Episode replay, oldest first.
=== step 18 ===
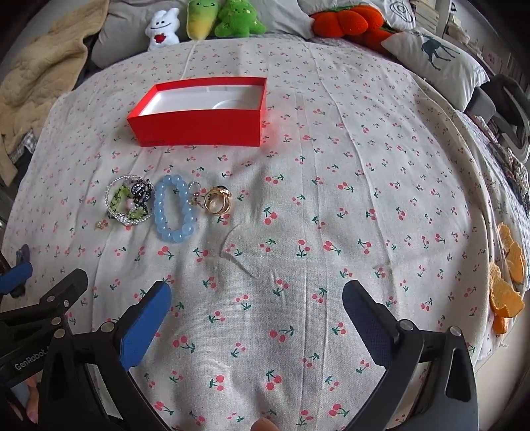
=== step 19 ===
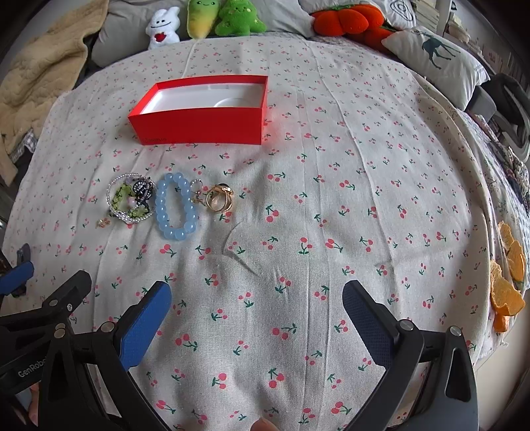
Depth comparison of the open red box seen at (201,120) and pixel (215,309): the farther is the open red box seen at (201,120).
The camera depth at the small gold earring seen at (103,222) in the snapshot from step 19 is 19.1 cm.
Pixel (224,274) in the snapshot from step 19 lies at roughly 16.3 cm from the camera.
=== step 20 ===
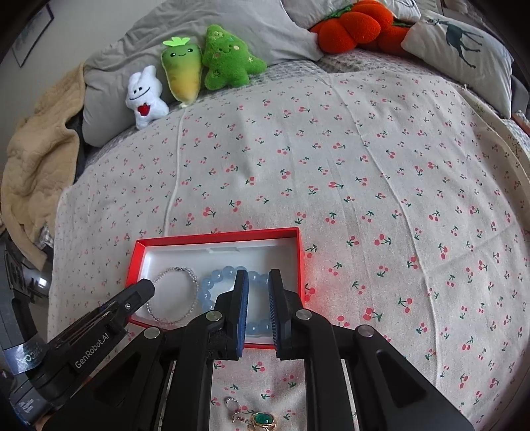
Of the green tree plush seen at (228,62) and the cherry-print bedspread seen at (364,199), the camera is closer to the cherry-print bedspread.
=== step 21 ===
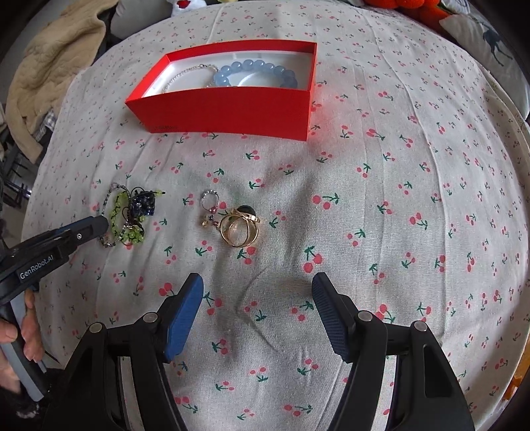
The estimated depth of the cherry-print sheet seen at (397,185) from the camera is 13.5 cm.
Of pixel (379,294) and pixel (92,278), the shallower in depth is pixel (379,294).
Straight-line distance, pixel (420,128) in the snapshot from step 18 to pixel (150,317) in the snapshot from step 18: 46.6 cm.
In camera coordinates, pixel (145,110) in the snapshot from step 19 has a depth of 22.5 cm.
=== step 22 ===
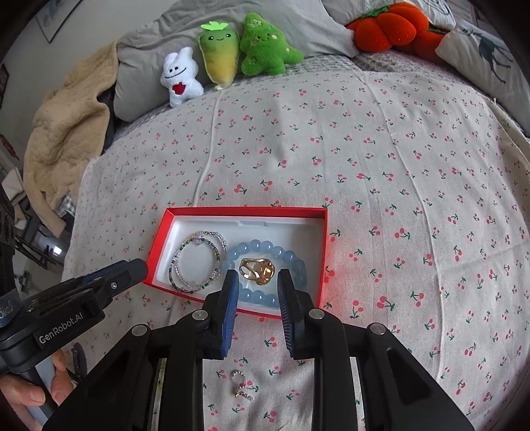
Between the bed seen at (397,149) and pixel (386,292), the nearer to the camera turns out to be pixel (386,292).
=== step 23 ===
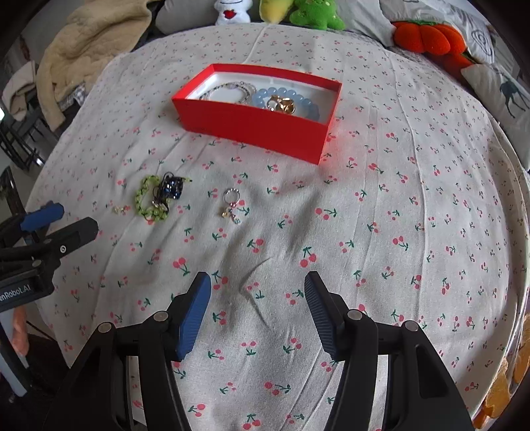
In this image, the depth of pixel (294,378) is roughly 11.5 cm.
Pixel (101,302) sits 14.7 cm from the camera.
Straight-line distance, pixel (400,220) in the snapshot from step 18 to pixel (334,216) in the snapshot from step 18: 8.5 cm.
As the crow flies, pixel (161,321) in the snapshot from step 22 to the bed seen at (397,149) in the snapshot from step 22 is 39.1 cm.
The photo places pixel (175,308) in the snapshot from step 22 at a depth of 22.0 cm.
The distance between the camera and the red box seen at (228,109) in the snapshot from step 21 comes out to 14.7 cm.
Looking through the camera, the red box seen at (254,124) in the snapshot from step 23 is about 18.8 cm away.
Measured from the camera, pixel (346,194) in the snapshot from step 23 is 17.9 cm away.
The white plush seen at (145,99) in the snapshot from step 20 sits 42.7 cm from the camera.
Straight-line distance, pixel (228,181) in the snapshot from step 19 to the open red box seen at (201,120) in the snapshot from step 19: 8.4 cm.
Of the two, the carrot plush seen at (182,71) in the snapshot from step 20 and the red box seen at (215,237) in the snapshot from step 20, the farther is the carrot plush.
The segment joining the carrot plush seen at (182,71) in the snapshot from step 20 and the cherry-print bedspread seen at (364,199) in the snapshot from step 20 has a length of 52.1 cm.
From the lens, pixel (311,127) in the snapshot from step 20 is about 27.8 cm away.
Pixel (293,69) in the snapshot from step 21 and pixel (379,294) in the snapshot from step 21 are 19.6 cm apart.
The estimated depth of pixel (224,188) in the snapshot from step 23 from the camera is 19.7 cm.
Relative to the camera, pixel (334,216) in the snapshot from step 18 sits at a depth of 19.6 cm.
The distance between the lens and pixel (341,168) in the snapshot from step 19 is 22.1 cm.
